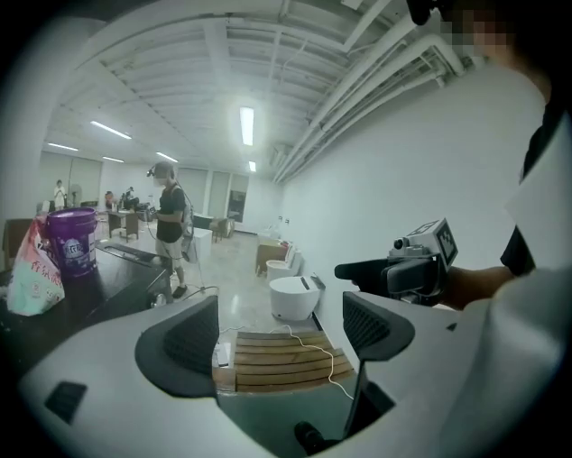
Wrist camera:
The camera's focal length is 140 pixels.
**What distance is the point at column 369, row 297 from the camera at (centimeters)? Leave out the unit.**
6.6

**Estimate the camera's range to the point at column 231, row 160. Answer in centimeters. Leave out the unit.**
406.1

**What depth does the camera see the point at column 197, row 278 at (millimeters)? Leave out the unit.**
2014

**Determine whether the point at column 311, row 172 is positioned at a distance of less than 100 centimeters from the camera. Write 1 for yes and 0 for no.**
0

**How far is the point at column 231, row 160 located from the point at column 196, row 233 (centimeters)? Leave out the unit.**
280.7

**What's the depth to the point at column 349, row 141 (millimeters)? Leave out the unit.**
1512

